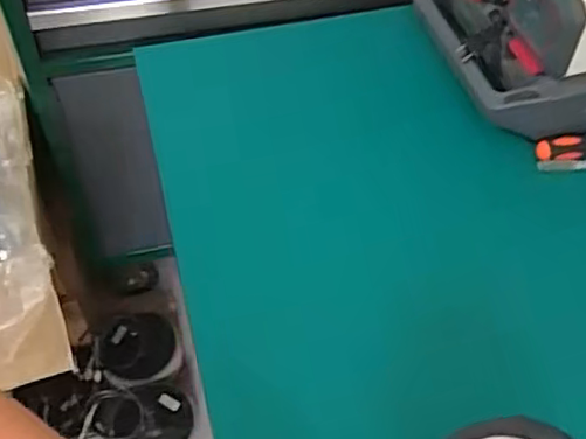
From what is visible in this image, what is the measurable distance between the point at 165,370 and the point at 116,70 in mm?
582

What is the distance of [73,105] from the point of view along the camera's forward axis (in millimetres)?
992

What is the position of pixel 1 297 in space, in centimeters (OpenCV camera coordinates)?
(-42.7, 11.2, 107.0)

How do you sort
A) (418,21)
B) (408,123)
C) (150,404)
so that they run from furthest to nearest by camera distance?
1. (150,404)
2. (408,123)
3. (418,21)

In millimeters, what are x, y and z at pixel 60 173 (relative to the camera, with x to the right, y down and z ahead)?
(-356, -72, 1096)

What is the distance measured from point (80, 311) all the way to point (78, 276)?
6.1cm

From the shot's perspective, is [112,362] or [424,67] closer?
[424,67]

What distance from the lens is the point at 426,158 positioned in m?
1.09

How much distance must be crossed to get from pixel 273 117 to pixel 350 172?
16.0 centimetres

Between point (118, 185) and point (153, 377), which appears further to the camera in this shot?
point (153, 377)

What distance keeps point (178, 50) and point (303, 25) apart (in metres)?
0.17

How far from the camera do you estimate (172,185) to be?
3.581 feet

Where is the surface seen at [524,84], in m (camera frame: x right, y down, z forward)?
(0.250, -0.146, 0.746)

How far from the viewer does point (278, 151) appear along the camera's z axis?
3.529ft

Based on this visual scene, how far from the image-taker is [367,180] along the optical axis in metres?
1.11

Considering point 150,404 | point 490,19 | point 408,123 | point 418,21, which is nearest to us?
point 490,19

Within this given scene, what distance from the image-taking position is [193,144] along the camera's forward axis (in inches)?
41.05

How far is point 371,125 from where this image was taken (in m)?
1.05

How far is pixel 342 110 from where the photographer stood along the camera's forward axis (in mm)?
1028

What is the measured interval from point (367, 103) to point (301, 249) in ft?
0.94

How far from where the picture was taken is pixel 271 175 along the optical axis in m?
1.10

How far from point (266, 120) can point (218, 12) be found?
0.562 feet

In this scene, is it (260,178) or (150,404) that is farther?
(150,404)
